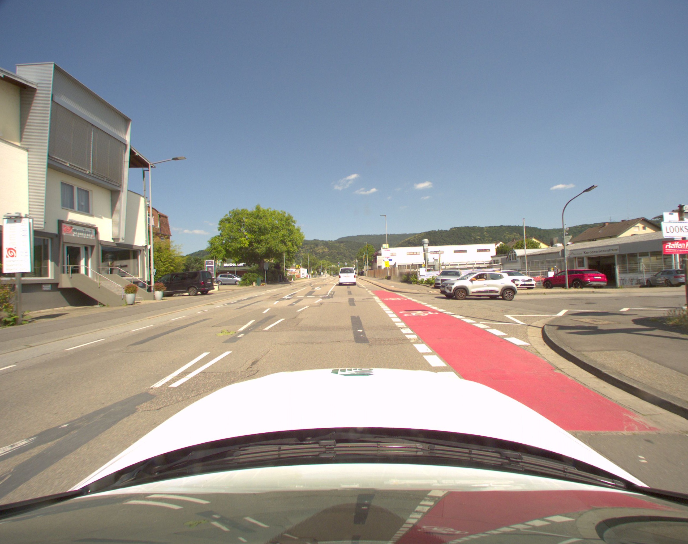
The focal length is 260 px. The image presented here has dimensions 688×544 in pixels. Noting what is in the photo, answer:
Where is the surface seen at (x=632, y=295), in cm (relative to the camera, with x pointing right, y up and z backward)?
(1460, -127, -1324)

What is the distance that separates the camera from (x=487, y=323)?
683 centimetres

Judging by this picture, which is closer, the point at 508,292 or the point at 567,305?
the point at 567,305

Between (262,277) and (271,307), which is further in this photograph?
(262,277)

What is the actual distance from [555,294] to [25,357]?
21740 millimetres

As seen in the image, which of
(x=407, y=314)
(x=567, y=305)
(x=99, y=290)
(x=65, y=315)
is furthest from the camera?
(x=99, y=290)

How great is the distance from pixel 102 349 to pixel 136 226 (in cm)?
1920

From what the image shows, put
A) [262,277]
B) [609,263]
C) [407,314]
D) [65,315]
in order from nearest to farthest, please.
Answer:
[407,314] → [65,315] → [262,277] → [609,263]

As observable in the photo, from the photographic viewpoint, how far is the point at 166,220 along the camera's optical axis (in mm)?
46792

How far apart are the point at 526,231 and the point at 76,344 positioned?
28146 mm

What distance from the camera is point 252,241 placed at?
33.8 metres

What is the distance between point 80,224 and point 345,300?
17362 millimetres

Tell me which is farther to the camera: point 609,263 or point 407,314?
point 609,263

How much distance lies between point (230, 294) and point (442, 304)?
1785 centimetres

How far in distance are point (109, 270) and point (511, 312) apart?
23.0 metres

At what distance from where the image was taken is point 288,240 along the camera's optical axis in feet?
120

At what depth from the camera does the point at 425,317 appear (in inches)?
319

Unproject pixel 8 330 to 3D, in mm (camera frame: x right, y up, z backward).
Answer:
(-11278, -1965, -8520)

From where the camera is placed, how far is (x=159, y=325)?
892 centimetres

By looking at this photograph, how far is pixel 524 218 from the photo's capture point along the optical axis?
886 inches

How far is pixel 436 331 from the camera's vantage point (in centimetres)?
615

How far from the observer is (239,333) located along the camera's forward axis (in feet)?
21.6

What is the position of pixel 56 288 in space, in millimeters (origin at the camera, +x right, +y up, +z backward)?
(-16686, -990, -14717)
